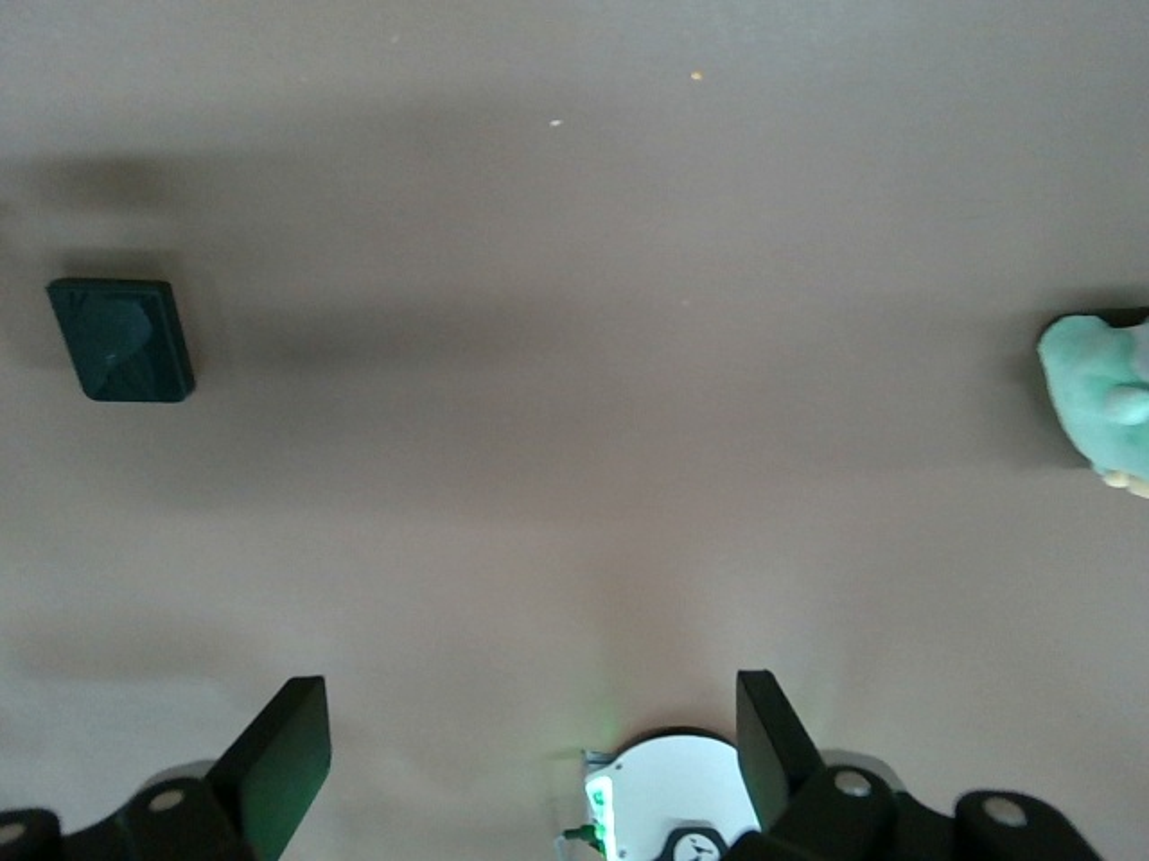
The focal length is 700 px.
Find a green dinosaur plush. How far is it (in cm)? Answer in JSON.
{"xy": [1096, 363], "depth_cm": 41.7}
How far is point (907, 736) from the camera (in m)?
0.67
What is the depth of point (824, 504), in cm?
53.6
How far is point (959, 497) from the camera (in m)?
0.53
